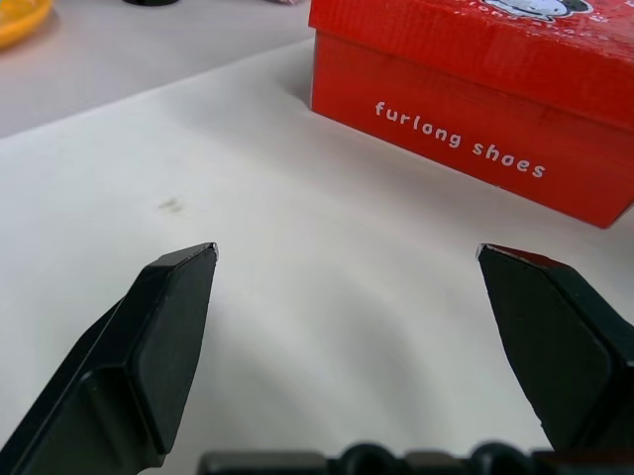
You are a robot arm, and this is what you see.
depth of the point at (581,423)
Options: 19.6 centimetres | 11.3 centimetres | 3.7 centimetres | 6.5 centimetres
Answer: 6.5 centimetres
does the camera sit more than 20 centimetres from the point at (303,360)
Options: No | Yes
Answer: No
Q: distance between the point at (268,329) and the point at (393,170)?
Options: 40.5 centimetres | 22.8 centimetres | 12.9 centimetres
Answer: 12.9 centimetres
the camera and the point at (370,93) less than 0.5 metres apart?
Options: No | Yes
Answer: Yes
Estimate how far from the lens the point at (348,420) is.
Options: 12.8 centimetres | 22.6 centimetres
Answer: 12.8 centimetres
